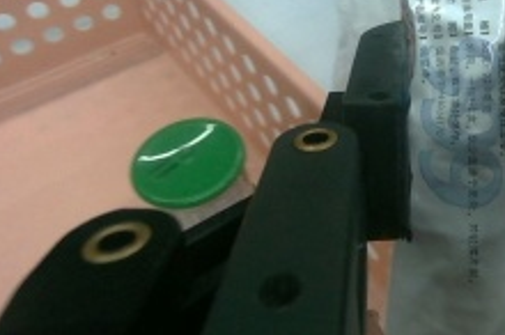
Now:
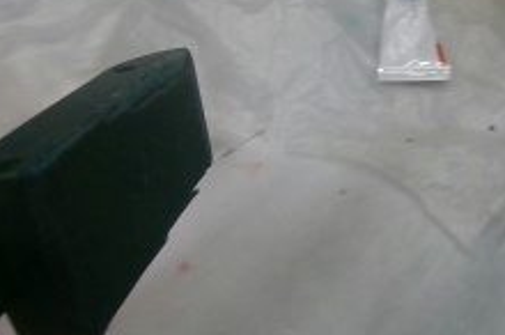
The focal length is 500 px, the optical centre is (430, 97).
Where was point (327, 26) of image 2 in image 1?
out of view
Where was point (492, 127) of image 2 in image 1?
out of view
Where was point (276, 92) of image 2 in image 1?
out of view
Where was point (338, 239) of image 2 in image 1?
out of view
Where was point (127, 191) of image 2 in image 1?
on the gripper
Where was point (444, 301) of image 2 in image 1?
out of view
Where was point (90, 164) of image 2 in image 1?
on the gripper
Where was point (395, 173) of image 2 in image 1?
out of view
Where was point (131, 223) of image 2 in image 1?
on the gripper
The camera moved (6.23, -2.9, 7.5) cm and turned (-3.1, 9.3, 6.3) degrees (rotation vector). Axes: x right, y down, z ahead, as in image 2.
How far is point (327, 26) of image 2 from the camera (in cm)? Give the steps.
Same point in image 1: out of view, so can't triangulate
Depth by eye ≈ 24.6 cm
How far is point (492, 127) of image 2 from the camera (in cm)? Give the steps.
Same point in image 1: out of view, so can't triangulate
Depth by eye ≈ 22.3 cm
